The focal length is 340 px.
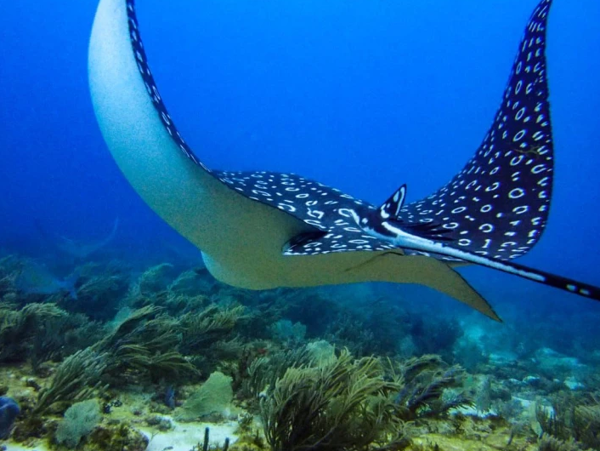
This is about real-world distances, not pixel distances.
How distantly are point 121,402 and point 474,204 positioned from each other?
13.0ft

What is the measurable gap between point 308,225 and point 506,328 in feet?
52.6

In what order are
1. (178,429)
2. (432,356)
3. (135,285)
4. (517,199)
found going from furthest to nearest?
(135,285) → (432,356) → (517,199) → (178,429)

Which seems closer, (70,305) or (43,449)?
(43,449)

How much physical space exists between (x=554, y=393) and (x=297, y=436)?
6413 mm

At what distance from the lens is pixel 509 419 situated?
4.27 meters

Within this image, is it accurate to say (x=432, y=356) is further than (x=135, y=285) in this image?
No

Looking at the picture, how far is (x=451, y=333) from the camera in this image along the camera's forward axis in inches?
391

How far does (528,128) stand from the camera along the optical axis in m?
3.62

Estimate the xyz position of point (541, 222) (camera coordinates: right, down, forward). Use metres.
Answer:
(2.05, -0.02, 3.03)

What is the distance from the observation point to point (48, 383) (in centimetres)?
320

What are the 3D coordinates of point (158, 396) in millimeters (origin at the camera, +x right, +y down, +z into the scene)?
(-1387, 1677, 3289)

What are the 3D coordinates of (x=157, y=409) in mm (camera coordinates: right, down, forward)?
(-1305, 1684, 3073)

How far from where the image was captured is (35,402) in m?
2.75

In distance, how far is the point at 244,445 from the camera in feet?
8.14

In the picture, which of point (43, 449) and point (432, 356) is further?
point (432, 356)

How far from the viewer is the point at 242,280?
3988 millimetres

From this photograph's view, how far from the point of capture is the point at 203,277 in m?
10.5

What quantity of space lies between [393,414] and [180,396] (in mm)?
2076

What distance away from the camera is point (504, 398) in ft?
18.4

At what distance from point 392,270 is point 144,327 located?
2.92m

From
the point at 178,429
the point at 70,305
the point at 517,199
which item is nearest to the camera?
the point at 178,429

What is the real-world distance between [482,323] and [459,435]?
1453 cm
